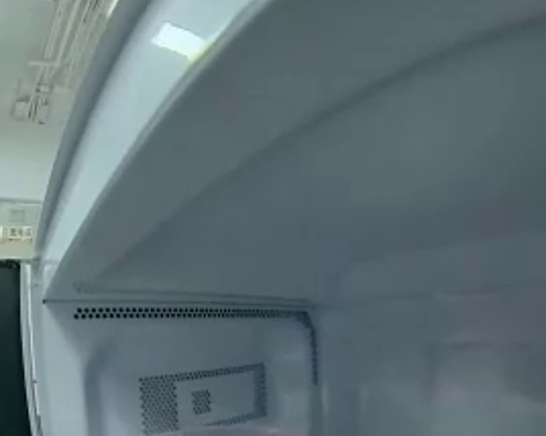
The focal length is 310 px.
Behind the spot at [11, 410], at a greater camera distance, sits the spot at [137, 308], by 3.0 in.
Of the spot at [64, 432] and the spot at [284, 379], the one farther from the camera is the spot at [284, 379].
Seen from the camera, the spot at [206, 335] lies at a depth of 9.4 in.
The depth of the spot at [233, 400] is 9.4 in.
